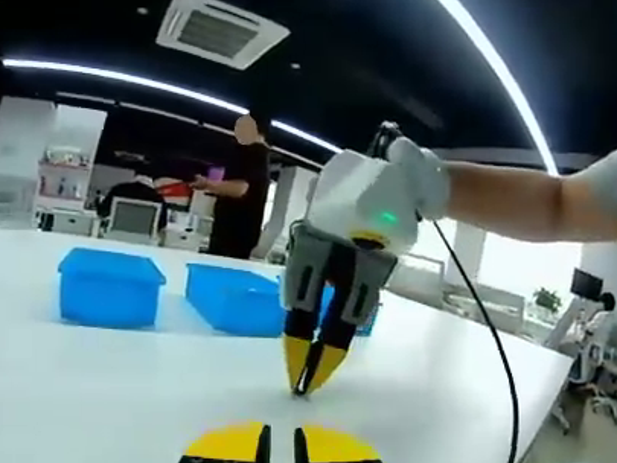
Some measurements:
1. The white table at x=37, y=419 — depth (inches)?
4.1 inches
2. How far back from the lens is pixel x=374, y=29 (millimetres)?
2183 millimetres
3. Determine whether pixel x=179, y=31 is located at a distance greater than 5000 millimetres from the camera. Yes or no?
no
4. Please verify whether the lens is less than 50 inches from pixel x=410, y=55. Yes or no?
no
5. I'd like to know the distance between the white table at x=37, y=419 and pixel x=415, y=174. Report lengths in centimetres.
27.0 centimetres
